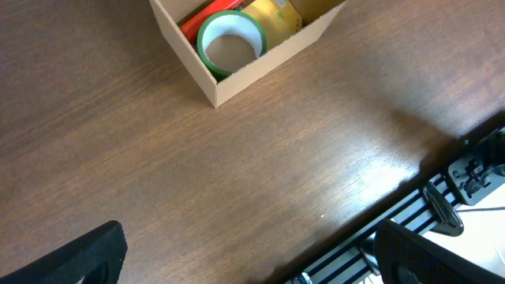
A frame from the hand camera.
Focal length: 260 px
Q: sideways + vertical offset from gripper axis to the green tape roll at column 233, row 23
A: 2.7 centimeters left and 6.5 centimeters up
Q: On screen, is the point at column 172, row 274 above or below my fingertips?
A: Below
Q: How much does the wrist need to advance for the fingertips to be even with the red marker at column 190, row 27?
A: Approximately 30.4 centimeters
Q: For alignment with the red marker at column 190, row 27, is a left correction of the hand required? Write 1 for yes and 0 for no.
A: 1
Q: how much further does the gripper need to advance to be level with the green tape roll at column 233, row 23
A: Approximately 31.5 centimeters
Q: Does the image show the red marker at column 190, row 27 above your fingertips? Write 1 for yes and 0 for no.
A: 1
